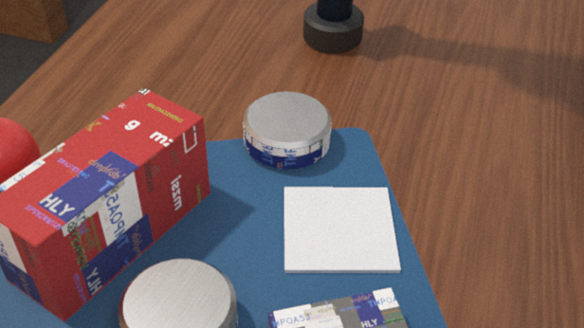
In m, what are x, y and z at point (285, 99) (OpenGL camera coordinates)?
(-0.006, 0.064, -0.662)

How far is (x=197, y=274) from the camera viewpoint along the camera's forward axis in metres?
0.503

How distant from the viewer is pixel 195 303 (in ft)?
1.587

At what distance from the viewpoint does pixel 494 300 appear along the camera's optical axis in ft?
1.749

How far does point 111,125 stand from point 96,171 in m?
0.053

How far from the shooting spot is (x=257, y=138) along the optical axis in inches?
24.49

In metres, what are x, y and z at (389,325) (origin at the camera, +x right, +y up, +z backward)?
(0.070, -0.117, -0.481)

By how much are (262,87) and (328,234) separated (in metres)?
0.224

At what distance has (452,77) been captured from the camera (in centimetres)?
75.6

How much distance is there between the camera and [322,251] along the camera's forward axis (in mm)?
561

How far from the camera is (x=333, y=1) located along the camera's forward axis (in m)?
0.751

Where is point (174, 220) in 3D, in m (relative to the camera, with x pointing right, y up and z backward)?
(-0.101, -0.049, -0.582)

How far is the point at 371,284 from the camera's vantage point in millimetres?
542

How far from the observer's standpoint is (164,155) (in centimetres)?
52.9
